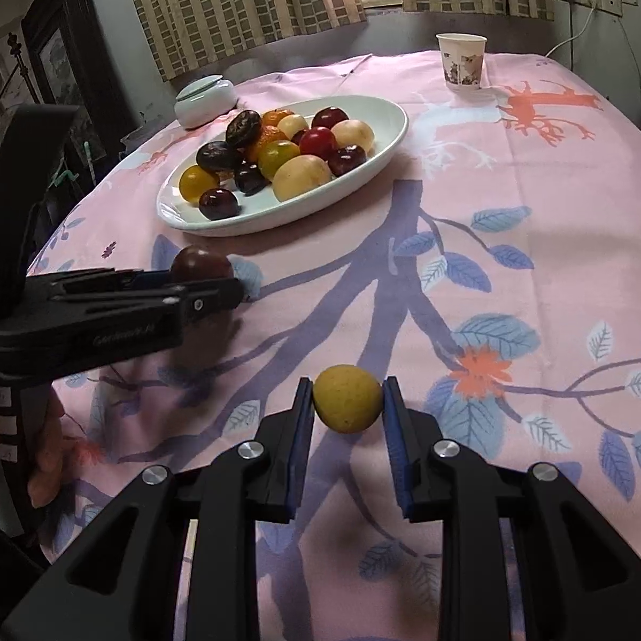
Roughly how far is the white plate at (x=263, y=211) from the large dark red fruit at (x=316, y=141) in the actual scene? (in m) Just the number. 0.087
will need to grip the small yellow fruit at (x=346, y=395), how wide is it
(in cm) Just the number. 2.4
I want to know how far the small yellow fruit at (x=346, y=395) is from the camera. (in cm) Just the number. 10.8
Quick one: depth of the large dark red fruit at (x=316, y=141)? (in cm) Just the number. 24.2
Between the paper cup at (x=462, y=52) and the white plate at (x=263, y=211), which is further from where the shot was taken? paper cup
